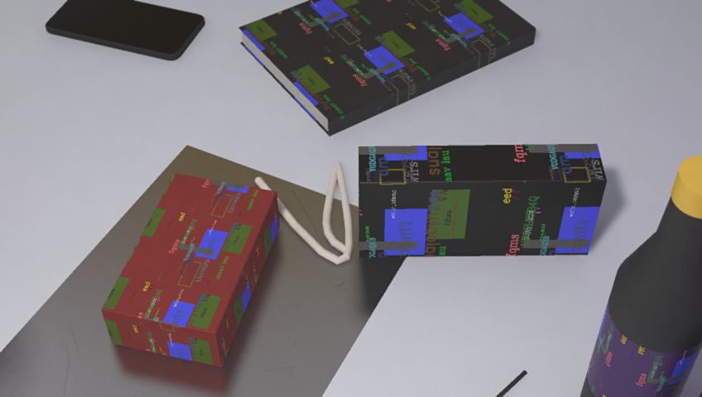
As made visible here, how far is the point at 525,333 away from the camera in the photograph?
71.9 cm

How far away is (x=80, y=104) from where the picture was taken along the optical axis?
2.954 ft

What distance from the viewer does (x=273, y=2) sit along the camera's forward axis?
1010 mm

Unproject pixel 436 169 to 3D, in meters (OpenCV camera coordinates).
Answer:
(0.063, -0.021, 0.718)

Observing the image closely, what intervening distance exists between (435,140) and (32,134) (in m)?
0.36

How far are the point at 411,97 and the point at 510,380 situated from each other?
30.9 cm

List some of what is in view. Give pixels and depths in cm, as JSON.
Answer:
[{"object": "phone", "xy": [127, 26], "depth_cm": 96.8}]

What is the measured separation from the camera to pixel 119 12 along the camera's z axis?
985 millimetres

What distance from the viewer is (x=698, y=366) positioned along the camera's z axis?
2.291ft

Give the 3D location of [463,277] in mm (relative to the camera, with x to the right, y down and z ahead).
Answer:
(87, 61, 756)

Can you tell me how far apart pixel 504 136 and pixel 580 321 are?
206mm

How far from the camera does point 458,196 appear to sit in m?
0.72

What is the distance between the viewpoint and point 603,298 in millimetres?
741

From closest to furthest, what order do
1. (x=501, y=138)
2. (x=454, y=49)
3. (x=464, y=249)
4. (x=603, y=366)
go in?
1. (x=603, y=366)
2. (x=464, y=249)
3. (x=501, y=138)
4. (x=454, y=49)

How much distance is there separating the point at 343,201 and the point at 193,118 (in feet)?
0.57

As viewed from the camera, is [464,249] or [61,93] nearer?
[464,249]

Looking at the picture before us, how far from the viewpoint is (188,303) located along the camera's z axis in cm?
68.8

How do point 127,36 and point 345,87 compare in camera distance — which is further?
point 127,36
